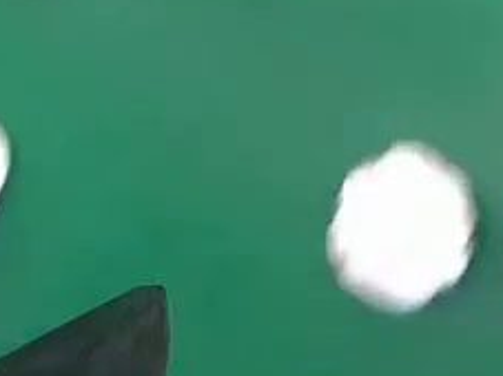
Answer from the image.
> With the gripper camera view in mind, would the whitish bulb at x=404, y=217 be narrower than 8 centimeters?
yes
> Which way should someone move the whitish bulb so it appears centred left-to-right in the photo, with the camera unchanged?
left
